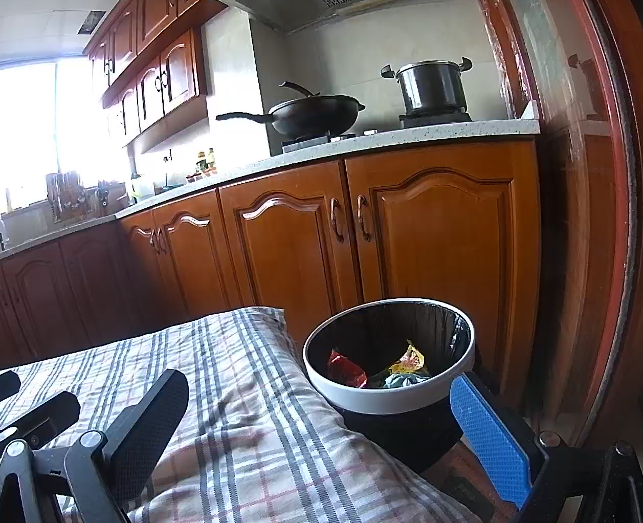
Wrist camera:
1. Using depth, how far is the surface at (133, 62) from the surface at (268, 436)?
In the real scene, the surface at (133, 62) and the surface at (268, 436) are separated by 2012 mm, point to point.
2. camera to the surface at (568, 341) distance pls
The surface at (568, 341) is at a depth of 518 mm.
3. How far is the surface at (197, 95) from the surface at (568, 341)?
Taking depth into account, the surface at (197, 95) and the surface at (568, 341) are 1685 mm apart.
4. Which object has the greater depth, the surface at (74, 382) or the surface at (133, 62)?
Checking the surface at (74, 382) against the surface at (133, 62), the farther from the camera turns out to be the surface at (133, 62).
5. Report the depth value at the surface at (61, 321).
The surface at (61, 321) sits 1169 mm from the camera.
6. Depth-wise, the surface at (301, 84) or the surface at (268, 436): which comes first?
Of the surface at (301, 84) and the surface at (268, 436), the camera is closer to the surface at (268, 436).
7. Report the depth value at the surface at (197, 95).
Relative to the camera, the surface at (197, 95) sits at a depth of 1295 mm.
